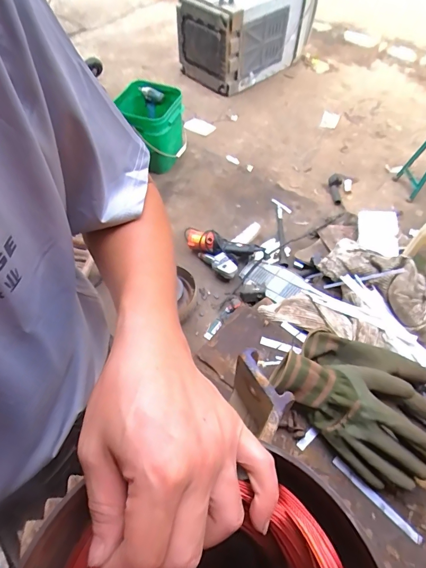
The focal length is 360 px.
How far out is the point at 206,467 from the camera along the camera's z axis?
19.4 centimetres

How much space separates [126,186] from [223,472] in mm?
256

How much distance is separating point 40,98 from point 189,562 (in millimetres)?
280

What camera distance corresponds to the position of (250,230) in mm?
1642

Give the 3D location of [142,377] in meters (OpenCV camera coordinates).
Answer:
(-0.041, 0.054, 0.208)

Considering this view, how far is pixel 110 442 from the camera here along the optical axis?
0.628 feet

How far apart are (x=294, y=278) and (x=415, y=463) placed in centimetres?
109.1

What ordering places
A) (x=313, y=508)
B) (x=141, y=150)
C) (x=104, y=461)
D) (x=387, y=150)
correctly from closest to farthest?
(x=104, y=461), (x=313, y=508), (x=141, y=150), (x=387, y=150)

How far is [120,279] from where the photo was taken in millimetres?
285

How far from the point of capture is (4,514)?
0.392m

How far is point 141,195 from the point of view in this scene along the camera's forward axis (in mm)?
341

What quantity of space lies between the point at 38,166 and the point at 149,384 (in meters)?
0.165

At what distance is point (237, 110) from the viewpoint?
2463 mm

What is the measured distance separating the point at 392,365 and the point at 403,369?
0.014 m

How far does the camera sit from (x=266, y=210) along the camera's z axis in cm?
180.4

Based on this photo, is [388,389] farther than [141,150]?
Yes

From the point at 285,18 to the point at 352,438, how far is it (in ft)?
9.039

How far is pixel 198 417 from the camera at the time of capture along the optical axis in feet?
0.687

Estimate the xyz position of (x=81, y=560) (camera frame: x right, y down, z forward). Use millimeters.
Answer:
(-84, 177, 230)

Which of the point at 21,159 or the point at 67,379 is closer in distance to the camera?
the point at 21,159

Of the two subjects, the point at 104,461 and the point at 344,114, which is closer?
the point at 104,461

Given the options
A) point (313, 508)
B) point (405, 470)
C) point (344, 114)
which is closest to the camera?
point (313, 508)

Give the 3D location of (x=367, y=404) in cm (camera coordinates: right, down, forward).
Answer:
(19.3, 15.0, 44.8)
